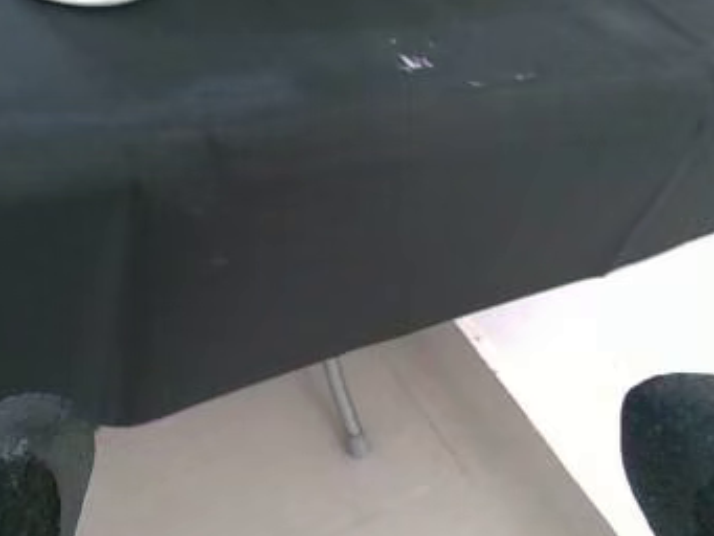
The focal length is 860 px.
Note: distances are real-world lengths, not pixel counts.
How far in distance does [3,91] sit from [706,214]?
0.399m

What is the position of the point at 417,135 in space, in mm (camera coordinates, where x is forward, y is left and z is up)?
(298, -20, 45)

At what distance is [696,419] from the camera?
0.088 m

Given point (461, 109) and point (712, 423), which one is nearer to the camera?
point (712, 423)

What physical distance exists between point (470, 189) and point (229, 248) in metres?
0.106

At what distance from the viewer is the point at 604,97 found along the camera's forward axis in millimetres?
353

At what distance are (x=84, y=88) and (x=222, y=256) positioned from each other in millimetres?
70

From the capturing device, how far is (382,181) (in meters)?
0.299

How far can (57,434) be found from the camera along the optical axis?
8.5 cm

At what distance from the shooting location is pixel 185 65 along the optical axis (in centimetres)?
25.5

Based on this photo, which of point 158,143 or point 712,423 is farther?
point 158,143

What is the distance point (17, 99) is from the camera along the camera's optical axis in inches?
8.74

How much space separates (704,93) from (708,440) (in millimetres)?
343

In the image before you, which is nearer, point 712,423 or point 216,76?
point 712,423

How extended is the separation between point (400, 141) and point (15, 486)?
0.231 meters

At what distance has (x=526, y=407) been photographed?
1128 mm

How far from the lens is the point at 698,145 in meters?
0.425

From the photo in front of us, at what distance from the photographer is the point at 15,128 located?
0.218 metres

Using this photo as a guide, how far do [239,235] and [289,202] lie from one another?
2.0 cm

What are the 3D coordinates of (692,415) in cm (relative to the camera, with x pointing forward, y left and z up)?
(8.9, -3.4, -1.5)

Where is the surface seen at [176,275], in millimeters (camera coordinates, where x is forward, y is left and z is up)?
(270, 58, -3)
